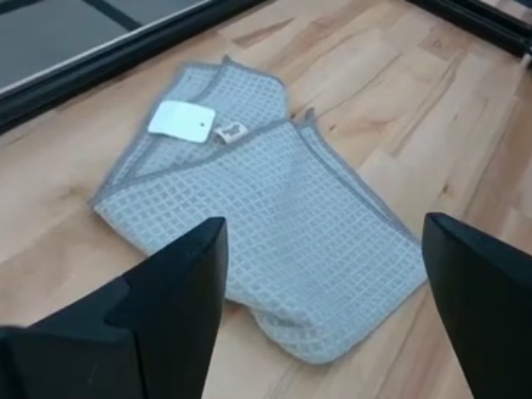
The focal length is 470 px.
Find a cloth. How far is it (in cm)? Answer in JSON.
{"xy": [325, 262], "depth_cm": 33.0}
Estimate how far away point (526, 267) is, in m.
0.08
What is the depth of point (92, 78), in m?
0.41
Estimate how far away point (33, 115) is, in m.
0.38
